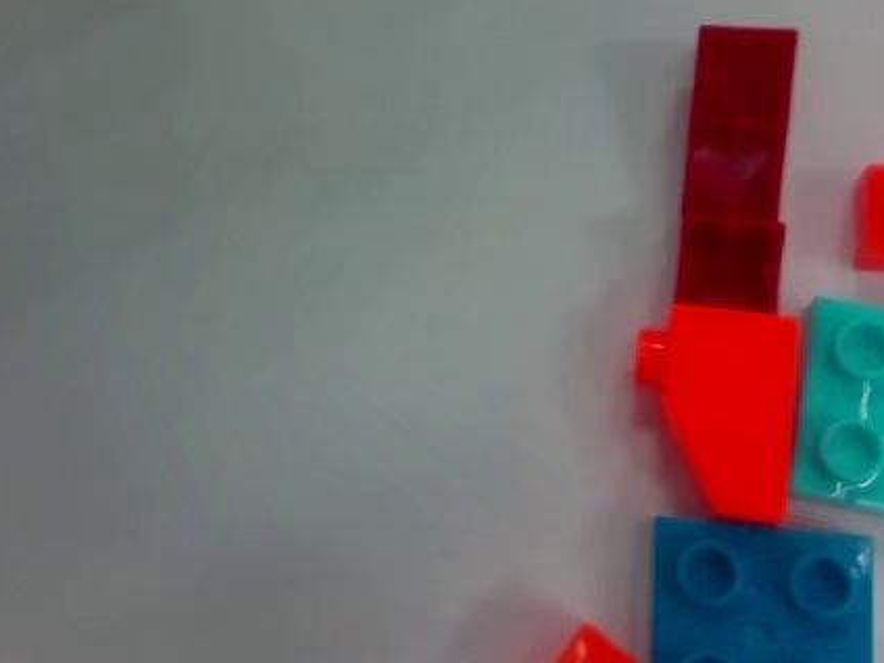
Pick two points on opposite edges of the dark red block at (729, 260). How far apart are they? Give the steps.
Physical size ≈ 1.3 cm
Edges: (725, 305), (734, 224)
Size in pixels = √((734 - 725)² + (305 - 224)²) = 81 px
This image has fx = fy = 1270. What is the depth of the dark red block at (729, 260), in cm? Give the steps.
Depth = focal length · physical size / size in pixels = 1270 · 1.3 / 81 = 20.4 cm
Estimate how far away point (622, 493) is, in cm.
20.6
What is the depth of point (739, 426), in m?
0.19
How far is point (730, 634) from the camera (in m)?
0.19
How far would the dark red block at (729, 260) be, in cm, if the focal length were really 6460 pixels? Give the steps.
Depth = focal length · physical size / size in pixels = 6460 · 1.3 / 81 = 103.7 cm
